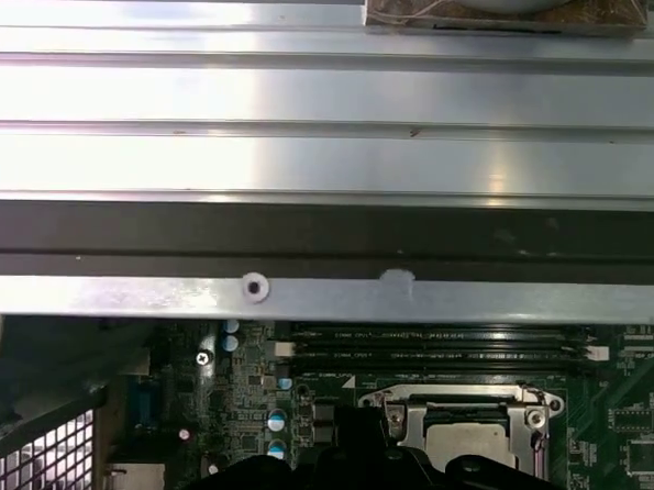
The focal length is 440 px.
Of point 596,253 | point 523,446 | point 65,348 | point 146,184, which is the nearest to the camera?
point 596,253

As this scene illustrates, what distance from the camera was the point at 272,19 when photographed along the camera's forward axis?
25.4 cm

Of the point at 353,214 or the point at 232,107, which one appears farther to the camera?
the point at 232,107

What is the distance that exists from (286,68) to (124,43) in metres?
0.093

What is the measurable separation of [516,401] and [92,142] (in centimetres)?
26.5

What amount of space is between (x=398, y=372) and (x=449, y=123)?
0.468 feet

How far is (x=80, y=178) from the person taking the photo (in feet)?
0.805

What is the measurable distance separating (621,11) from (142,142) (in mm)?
279

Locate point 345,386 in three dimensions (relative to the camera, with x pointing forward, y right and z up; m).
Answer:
(0.214, 0.009, -0.070)

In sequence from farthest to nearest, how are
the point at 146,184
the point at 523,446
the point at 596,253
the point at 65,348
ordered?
the point at 146,184
the point at 523,446
the point at 65,348
the point at 596,253

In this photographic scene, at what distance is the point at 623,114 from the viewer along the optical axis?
252 mm

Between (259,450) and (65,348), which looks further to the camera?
(259,450)

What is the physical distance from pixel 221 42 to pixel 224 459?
22.6cm

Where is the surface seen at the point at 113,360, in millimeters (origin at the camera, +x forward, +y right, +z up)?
(150, -74, -40)

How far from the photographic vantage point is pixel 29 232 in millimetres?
70

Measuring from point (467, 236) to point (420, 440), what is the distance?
166mm

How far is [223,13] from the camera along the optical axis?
253 millimetres

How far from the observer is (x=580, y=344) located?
0.677 ft

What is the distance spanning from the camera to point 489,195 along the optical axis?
9.81 inches

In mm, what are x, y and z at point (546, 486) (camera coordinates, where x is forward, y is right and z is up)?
(96, 50, -55)

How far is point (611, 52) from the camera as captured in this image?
254 millimetres

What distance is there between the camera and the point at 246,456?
211mm
